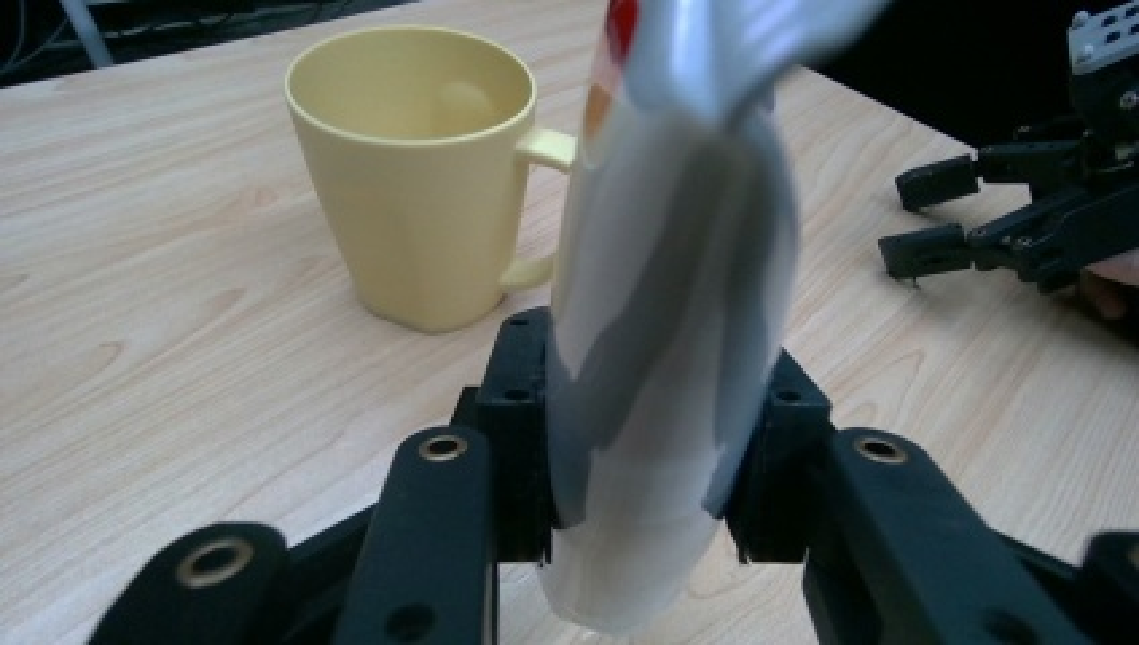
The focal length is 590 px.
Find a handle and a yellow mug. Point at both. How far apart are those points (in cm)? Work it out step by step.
Handle: at (546, 149), depth ≈ 20.2 cm
Yellow mug: at (409, 98), depth ≈ 24.8 cm
Difference across the image ≈ 7.0 cm
Depth difference = 24.8 - 20.2 = 4.6 cm
Distance = sqrt(difference across the image^2 + depth difference^2) = sqrt(7.0^2 + 4.6^2) = 8.4 cm
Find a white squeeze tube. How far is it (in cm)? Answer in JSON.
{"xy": [675, 275], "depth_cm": 5.7}
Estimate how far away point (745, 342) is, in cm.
6.3
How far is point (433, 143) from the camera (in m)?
0.18
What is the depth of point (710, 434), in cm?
7.0
